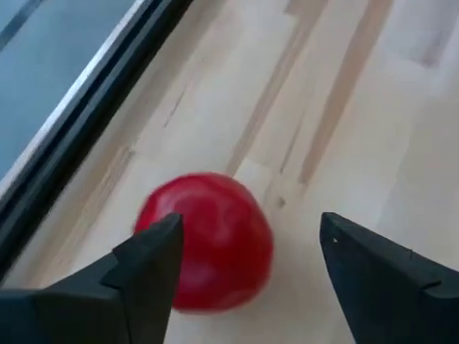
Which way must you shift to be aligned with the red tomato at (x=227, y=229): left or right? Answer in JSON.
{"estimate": "left"}
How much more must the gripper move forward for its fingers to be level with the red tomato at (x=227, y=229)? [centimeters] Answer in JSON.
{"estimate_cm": 1.7}
